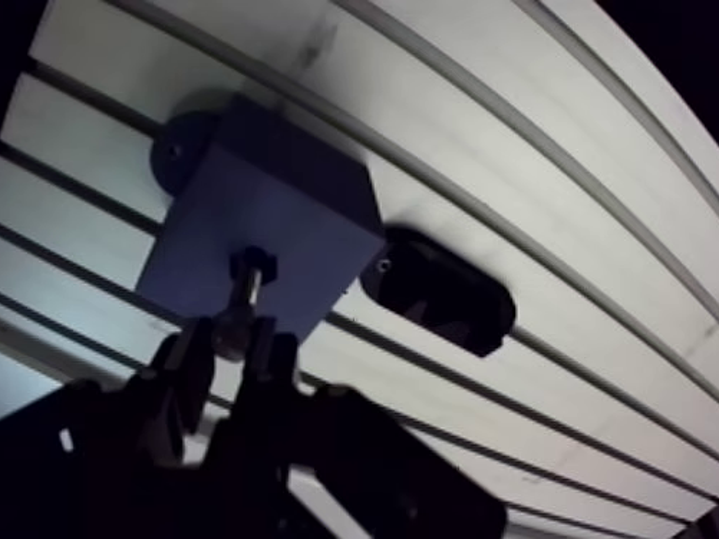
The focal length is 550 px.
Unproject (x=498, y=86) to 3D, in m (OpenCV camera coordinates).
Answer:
(0.068, -0.088, 0.249)

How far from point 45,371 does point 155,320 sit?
0.089 metres

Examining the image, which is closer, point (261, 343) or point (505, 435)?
point (261, 343)

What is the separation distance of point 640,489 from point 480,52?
0.466 meters

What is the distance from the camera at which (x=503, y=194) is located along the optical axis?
0.925 feet

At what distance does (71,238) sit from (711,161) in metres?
0.374

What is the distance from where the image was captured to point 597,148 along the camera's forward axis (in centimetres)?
27.1

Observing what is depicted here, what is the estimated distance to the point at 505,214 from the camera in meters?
0.289

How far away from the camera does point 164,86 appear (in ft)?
0.773

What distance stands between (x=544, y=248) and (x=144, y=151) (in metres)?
0.228

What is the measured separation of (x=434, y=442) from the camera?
39.5 centimetres

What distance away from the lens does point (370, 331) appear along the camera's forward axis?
0.335 m

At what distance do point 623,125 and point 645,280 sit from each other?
0.112m

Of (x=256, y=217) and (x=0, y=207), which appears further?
(x=0, y=207)

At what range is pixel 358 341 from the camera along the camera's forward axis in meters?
0.330

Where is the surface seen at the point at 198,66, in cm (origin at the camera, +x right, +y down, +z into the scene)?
(-7.3, -9.4, 23.2)

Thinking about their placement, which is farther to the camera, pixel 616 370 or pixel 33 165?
pixel 616 370

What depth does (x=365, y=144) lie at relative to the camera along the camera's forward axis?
10.64 inches

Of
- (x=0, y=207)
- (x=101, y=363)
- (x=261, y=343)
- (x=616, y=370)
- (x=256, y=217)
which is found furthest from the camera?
(x=616, y=370)

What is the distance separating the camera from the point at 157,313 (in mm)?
308

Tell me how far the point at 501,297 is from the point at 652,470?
327 millimetres

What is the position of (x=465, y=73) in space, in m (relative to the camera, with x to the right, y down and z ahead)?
(0.052, -0.095, 0.253)

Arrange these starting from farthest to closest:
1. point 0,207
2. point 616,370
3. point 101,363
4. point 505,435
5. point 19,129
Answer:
point 505,435 > point 616,370 > point 101,363 > point 0,207 > point 19,129
